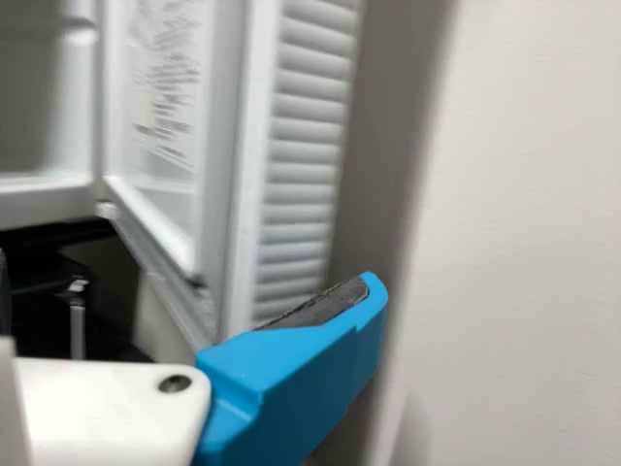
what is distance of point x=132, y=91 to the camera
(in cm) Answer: 31.1cm
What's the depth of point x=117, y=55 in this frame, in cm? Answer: 34.9cm
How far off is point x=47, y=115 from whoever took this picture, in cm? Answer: 41.8cm
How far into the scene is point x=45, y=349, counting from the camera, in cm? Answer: 41.4cm
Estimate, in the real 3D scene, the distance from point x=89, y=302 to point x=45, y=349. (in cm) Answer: 6.4cm
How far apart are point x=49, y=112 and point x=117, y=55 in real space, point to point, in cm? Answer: 11.9cm
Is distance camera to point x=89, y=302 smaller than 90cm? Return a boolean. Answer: true
